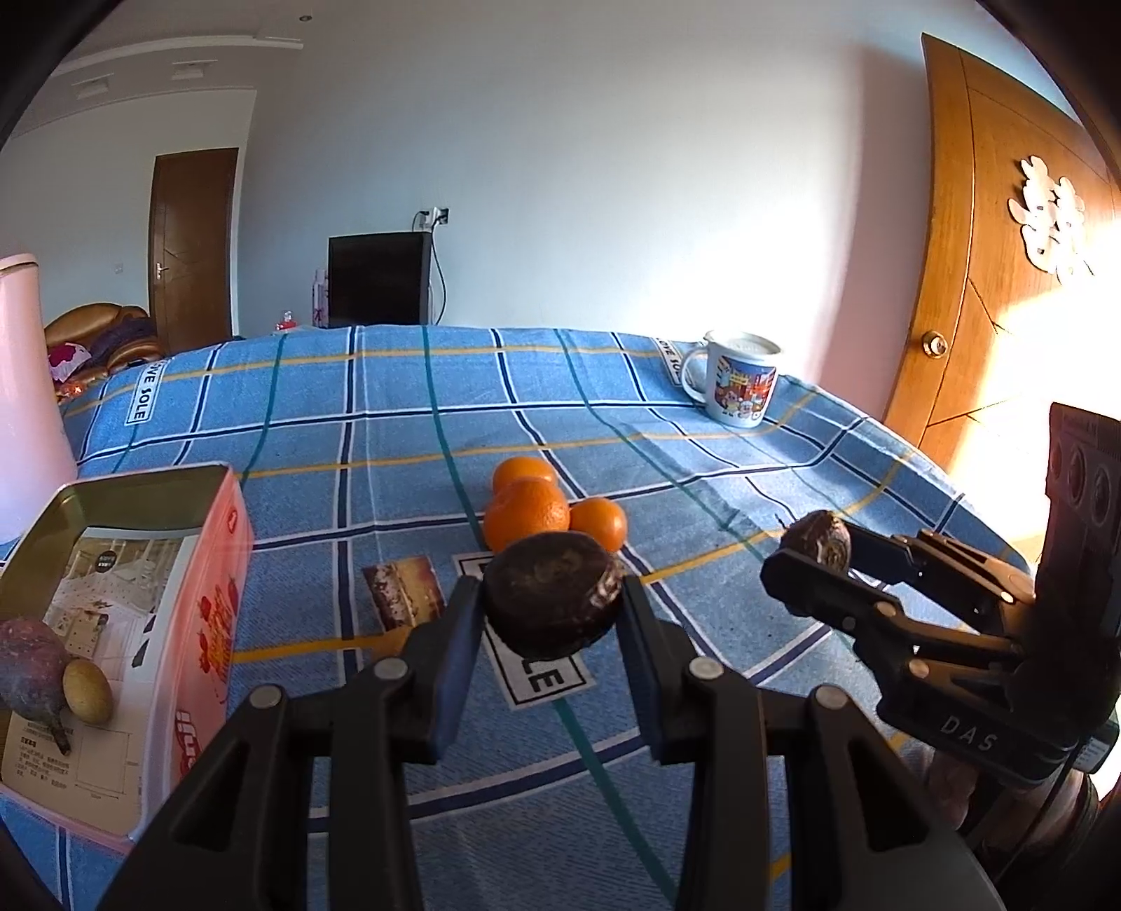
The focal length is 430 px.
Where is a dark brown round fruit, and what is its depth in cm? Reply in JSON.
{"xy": [551, 600], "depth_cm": 10.3}
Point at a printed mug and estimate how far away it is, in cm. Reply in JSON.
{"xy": [736, 379], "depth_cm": 43.4}
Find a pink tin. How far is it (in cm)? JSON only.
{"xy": [211, 610], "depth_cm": 12.8}
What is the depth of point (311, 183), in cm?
192.0
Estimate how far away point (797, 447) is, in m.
0.42
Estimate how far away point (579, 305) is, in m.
1.34
